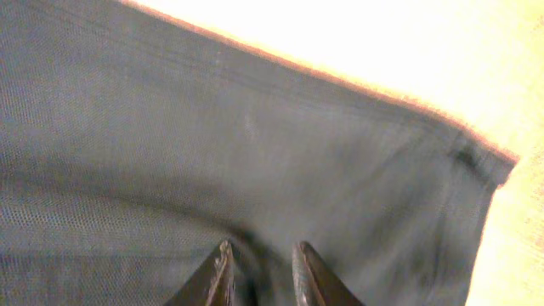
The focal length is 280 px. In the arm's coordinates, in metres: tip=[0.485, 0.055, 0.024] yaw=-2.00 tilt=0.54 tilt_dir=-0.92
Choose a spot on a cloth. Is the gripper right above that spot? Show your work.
Cloth: at (180, 147)
Where the gripper would land: (249, 230)
Gap right in the picture ≈ -0.030 m
Gap up in the picture ≈ 0.038 m
Picture right, in the arm's axes = (cos(yaw), sin(yaw)) = (cos(-2.00), sin(-2.00)) = (-0.416, -0.909)
Picture up, in the arm's axes = (-sin(yaw), cos(yaw)) = (0.909, -0.416)
Move = gap right × picture right + gap up × picture up = -0.030 × (-0.416, -0.909) + 0.038 × (0.909, -0.416) = (0.047, 0.011) m
Target = tip + move = (0.485, 0.055) + (0.047, 0.011) = (0.532, 0.066) m
Distance to move = √(0.047² + 0.011²) = 0.048 m
Lined up (within 0.02 m)? 0.048 ≥ 0.02, so no
